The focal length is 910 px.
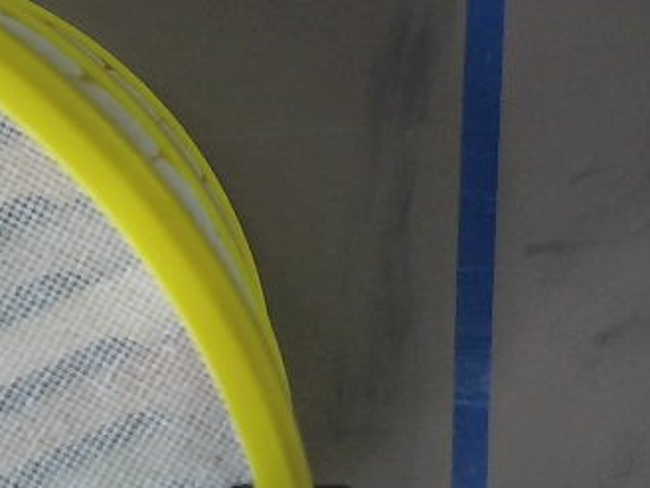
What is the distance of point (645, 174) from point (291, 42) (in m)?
0.101

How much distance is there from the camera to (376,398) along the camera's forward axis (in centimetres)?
25.4

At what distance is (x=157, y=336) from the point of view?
0.490 feet

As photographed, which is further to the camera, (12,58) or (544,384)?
(544,384)

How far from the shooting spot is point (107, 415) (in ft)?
0.501

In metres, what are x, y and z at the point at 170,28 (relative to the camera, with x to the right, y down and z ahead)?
(-0.040, -0.056, 0.232)

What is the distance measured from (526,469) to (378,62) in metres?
0.119

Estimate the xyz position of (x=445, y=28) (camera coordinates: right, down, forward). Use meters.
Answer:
(0.031, -0.056, 0.240)

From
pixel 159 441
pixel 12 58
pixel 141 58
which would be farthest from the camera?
pixel 141 58

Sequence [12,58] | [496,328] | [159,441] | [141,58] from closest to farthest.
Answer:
[12,58]
[159,441]
[141,58]
[496,328]

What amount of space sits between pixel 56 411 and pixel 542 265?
0.146 metres

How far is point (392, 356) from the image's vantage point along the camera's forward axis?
0.829ft

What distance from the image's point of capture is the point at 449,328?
0.253m

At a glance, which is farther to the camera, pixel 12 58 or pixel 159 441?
pixel 159 441

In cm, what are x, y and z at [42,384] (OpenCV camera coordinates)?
(-4.8, 2.4, 15.2)

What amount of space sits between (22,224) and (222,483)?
0.177 ft

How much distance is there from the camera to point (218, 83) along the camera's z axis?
236 millimetres

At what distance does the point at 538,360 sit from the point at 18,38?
183 mm

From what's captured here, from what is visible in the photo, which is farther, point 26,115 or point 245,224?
point 245,224

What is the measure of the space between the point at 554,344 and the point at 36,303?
0.508 feet

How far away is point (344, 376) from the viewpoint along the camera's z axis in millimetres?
252

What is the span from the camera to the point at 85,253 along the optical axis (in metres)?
0.147

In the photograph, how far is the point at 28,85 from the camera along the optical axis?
0.363 ft
